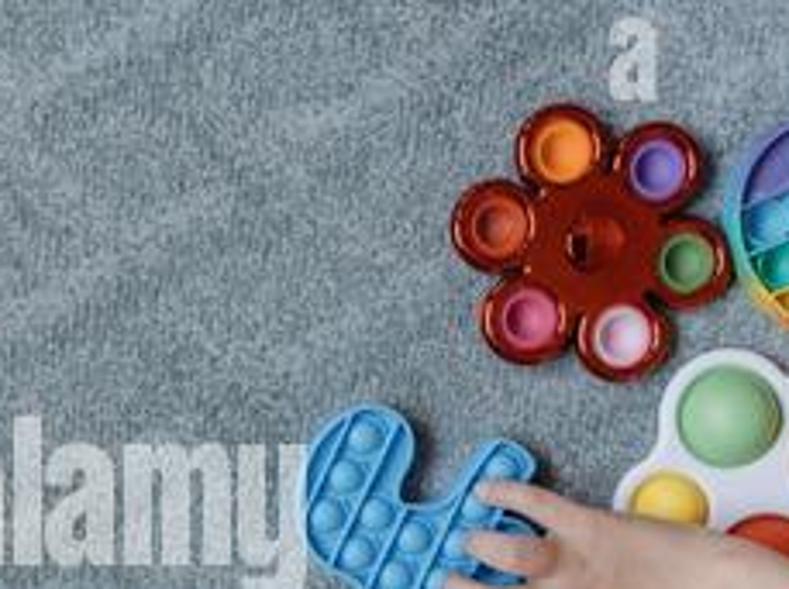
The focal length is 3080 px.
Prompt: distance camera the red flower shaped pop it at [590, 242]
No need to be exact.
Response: About 43 in.

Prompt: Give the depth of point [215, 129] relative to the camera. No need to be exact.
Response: About 44 in.

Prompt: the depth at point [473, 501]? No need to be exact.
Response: About 43 in.

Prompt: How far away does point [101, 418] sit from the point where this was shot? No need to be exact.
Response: About 44 in.

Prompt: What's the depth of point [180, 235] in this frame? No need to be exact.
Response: About 44 in.

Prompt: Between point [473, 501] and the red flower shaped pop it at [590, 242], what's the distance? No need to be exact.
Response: About 4 in.

